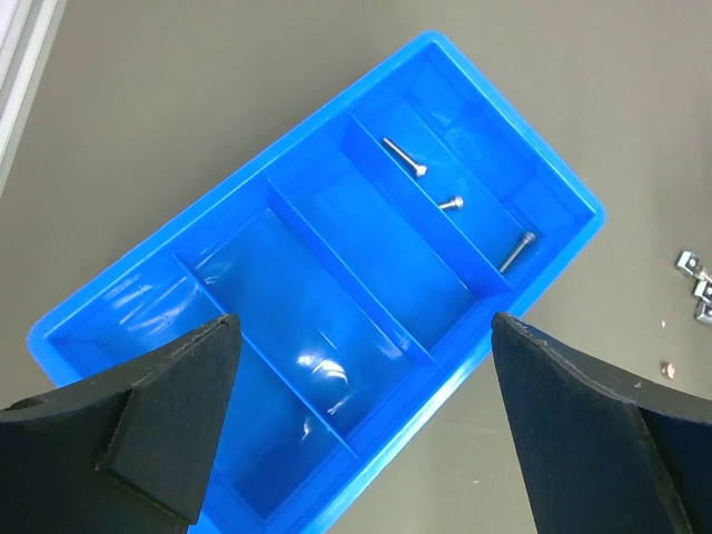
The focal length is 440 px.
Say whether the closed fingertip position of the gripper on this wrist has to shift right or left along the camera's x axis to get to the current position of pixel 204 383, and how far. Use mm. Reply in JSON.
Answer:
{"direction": "left", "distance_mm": 43}

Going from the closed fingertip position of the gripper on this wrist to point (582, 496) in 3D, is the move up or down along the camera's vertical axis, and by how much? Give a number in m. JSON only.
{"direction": "down", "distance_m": 0.027}

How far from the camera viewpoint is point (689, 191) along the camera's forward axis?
0.449m

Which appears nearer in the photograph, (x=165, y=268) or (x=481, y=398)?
(x=165, y=268)

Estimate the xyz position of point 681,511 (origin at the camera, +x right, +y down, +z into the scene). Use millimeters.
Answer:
(46, 35, 62)

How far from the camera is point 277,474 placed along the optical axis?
326 millimetres

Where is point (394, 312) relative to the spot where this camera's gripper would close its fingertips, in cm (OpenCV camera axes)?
(2.6, 1.8, 21.6)

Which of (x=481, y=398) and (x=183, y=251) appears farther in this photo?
(x=481, y=398)

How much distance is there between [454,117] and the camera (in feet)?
1.215

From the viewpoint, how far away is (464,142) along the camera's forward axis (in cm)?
38.4

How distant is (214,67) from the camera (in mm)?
381

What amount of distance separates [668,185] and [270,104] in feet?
1.337

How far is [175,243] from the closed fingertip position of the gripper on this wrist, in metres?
0.177

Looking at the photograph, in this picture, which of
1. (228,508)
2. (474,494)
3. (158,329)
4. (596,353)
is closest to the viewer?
(228,508)

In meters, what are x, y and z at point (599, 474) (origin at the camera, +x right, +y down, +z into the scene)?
(0.044, 0.039, 0.080)

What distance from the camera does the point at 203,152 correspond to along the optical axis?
0.365m

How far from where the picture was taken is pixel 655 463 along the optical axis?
6.4cm

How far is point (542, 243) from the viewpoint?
0.379 meters

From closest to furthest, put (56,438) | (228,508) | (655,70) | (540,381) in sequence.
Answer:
(56,438) < (540,381) < (228,508) < (655,70)

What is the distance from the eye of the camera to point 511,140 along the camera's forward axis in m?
0.339

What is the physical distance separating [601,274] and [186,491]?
1.350ft

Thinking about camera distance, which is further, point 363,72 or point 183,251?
point 363,72

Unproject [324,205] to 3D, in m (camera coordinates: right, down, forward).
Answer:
(-0.032, -0.053, 0.371)

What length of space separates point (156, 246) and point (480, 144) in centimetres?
26.6

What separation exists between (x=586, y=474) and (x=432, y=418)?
286mm

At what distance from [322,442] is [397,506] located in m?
0.080

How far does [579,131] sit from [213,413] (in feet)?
1.469
